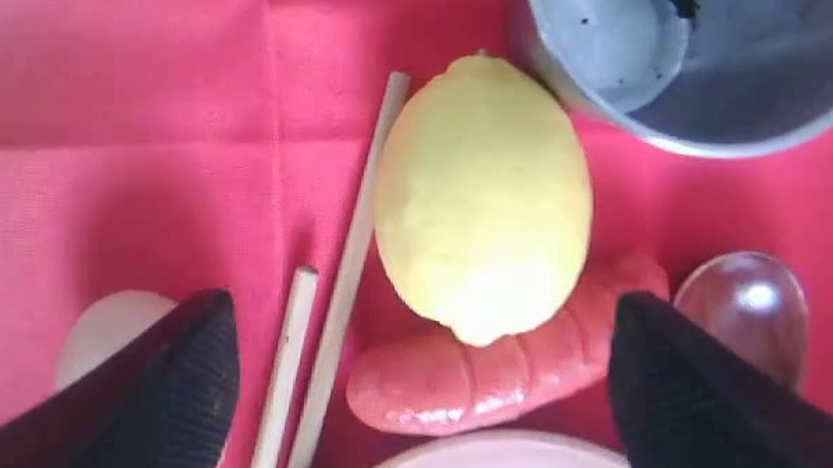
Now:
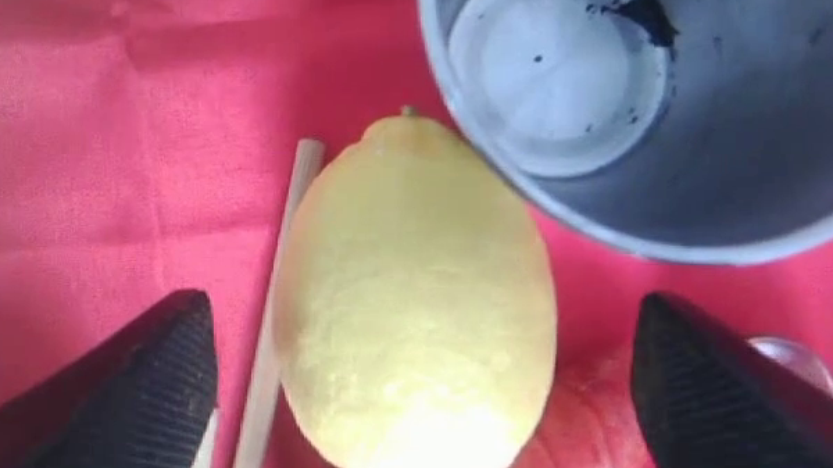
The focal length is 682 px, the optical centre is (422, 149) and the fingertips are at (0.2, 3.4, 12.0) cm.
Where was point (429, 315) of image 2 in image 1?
[501, 196]
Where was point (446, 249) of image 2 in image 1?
[514, 150]
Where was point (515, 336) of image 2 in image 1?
[561, 218]
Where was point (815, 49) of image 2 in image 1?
[802, 22]
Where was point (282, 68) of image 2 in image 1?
[382, 14]
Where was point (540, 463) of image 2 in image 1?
[569, 328]
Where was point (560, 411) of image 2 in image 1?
[586, 293]
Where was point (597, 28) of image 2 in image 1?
out of view
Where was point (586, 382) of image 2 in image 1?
[607, 275]
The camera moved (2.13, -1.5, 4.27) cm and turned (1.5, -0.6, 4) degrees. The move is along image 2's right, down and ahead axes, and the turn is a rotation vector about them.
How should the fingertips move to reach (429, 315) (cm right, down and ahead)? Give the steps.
Same point in image 1: (501, 196)
Lens distortion: small
Corrected for the turn = (501, 196) rotated by (-1.5, 0.6, -4) degrees = (512, 208)
Disparity in y = 208 - 315 = -107 px
Pixels from centre = 208 - 149 = 59 px
Depth = (focal length · move down - pixels from centre · move ahead) / disparity = (682 · (-1.5) - 59 · 4.27) / (-107) = (-1023 - 251.93) / (-107) = -1274.93 / (-107) = 11.9 cm
Right of the camera = (x - centre x) · depth / focal length = (429 - 422) · 11.9 / 682 = 0.1 cm
Down from the camera = (y - centre y) · depth / focal length = (315 - 149) · 11.9 / 682 = 2.9 cm
From the fingertips = (right, down, depth) - fingertips = (0.1, 2.9, 11.9) - (0.2, 3.4, 12.0) = (-0.1, -0.5, -0.1) cm
Between the fingers? yes
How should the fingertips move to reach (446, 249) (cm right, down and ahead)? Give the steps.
Same point in image 1: (514, 150)
Lens distortion: small
Corrected for the turn = (514, 150) rotated by (-1.5, 0.6, -4) degrees = (522, 161)
Disparity in y = 161 - 249 = -88 px
Pixels from centre = 161 - 149 = 12 px
Depth = (focal length · move down - pixels from centre · move ahead) / disparity = (682 · (-1.5) - 12 · 4.27) / (-88) = (-1023 - 51.24) / (-88) = -1074.24 / (-88) = 12.2 cm
Right of the camera = (x - centre x) · depth / focal length = (446 - 422) · 12.2 / 682 = 0.4 cm
Down from the camera = (y - centre y) · depth / focal length = (249 - 149) · 12.2 / 682 = 1.8 cm
From the fingertips = (right, down, depth) - fingertips = (0.4, 1.8, 12.2) - (0.2, 3.4, 12.0) = (0.2, -1.6, 0.2) cm
Between the fingers? maybe
